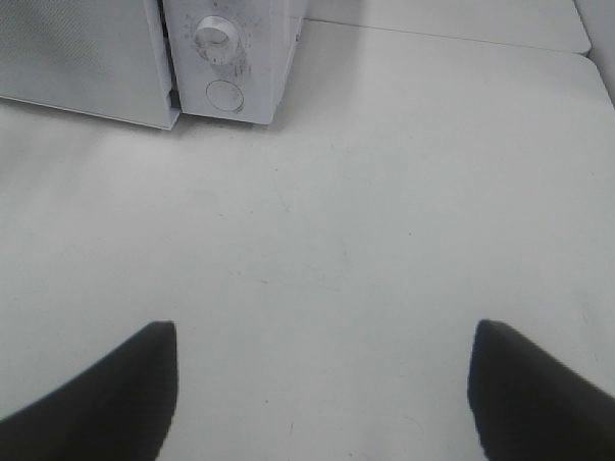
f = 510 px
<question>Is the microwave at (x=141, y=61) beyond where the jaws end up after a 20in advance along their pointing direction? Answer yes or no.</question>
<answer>No</answer>
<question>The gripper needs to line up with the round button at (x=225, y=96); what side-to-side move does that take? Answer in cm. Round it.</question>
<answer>That's 9cm to the left.</answer>
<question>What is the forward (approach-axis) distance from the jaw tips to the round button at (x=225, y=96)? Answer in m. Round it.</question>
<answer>Still 0.41m.</answer>
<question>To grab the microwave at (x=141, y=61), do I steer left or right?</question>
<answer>My answer: left.</answer>
